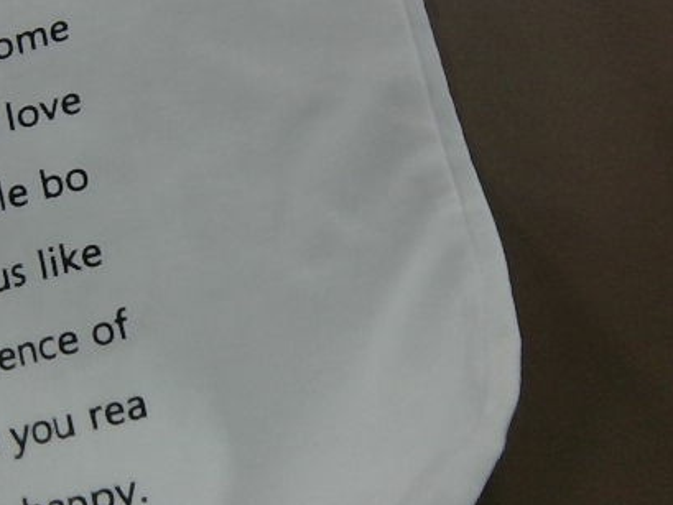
> I'd like the distance from the camera to the point at (x=285, y=227). Use a full sentence.
The point at (x=285, y=227) lies at roughly 20.9 cm from the camera.
> Let me know the depth of the point at (x=170, y=20). Use a full sentence.
Seen from the camera, the point at (x=170, y=20) lies at a depth of 21.4 cm.
> What's the depth to the point at (x=612, y=18)? Use a full sentence.
In camera coordinates, the point at (x=612, y=18) has a depth of 20.8 cm.
